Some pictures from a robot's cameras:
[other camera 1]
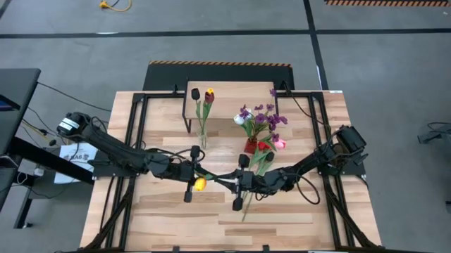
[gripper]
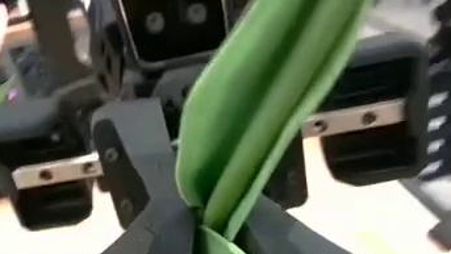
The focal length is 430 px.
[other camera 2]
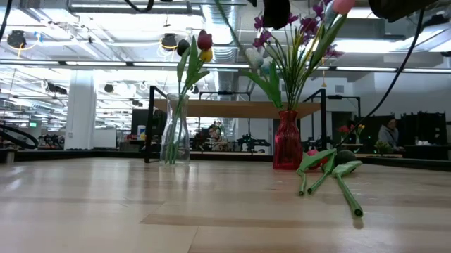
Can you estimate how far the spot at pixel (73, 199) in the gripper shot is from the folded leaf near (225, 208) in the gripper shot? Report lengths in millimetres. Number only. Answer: 131
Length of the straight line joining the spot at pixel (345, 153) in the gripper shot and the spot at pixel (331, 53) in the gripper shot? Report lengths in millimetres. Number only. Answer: 127
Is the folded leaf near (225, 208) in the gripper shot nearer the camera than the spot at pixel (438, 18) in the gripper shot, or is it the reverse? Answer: folded leaf near (225, 208) in the gripper shot
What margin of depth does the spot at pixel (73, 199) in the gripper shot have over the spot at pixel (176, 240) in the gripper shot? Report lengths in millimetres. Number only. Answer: 124
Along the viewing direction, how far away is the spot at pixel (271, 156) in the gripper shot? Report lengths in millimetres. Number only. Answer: 85
